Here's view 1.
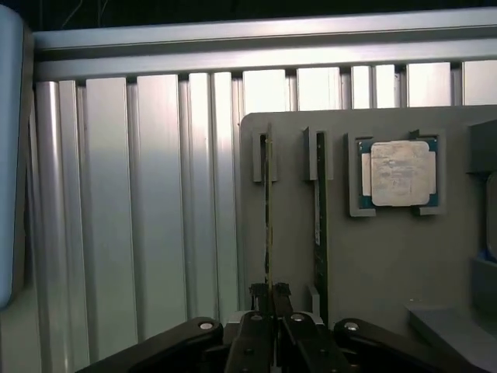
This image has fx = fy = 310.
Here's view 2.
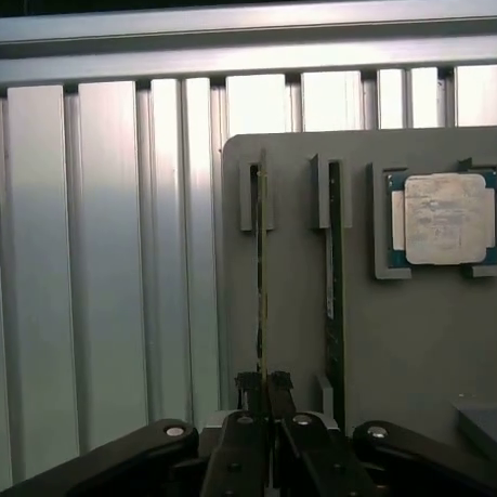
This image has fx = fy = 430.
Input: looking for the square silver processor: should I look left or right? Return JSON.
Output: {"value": "right"}
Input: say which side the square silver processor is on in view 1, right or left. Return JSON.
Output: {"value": "right"}
